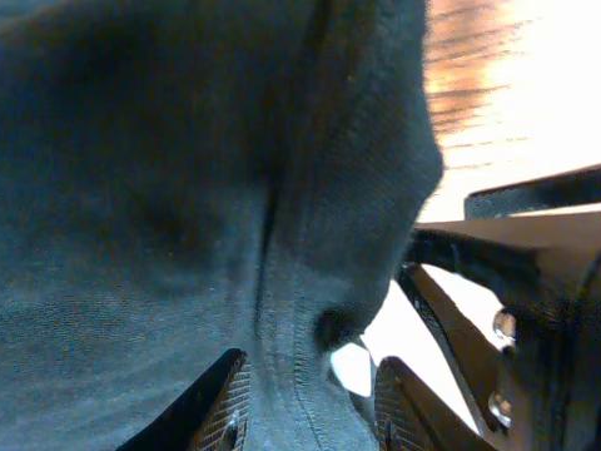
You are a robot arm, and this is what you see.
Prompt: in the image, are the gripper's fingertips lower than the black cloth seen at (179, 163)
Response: Yes.

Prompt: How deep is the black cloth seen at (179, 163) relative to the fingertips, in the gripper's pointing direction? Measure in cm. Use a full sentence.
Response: Measured along the approach axis, the fingertips are short of the black cloth seen at (179, 163) by 8 centimeters.

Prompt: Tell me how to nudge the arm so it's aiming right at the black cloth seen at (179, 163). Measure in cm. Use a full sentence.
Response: Centering the claw on the black cloth seen at (179, 163) means moving it 5 centimeters to the left and 3 centimeters up.

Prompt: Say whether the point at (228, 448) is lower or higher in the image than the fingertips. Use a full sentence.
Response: The point at (228, 448) is lower in the image.

